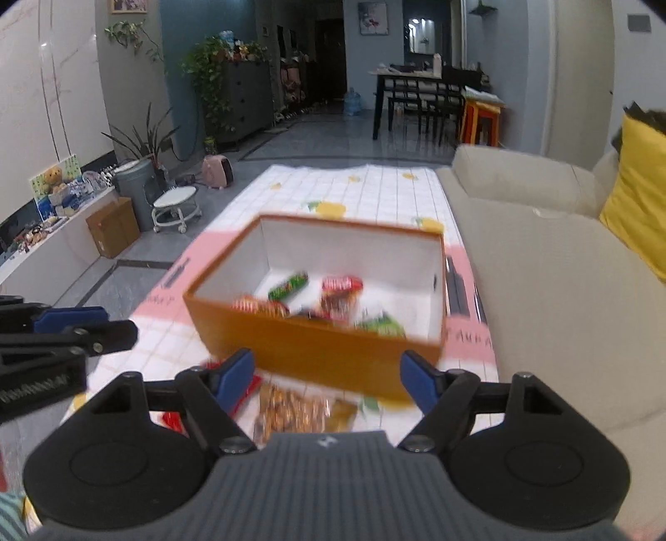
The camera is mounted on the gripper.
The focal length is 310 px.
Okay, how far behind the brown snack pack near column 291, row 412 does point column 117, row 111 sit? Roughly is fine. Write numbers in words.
Fifty inches
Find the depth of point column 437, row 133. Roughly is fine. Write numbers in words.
One hundred twenty-nine inches
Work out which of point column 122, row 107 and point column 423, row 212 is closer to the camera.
Point column 423, row 212
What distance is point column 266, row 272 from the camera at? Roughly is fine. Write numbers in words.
Twenty-two inches
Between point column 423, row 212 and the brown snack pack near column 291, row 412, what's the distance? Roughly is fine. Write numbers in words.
Twenty-three inches
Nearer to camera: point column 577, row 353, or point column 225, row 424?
Point column 225, row 424
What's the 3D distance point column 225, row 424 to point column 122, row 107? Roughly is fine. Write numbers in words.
Ninety-eight inches
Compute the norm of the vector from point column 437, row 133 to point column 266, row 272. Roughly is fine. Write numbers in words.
One hundred thirty-nine inches
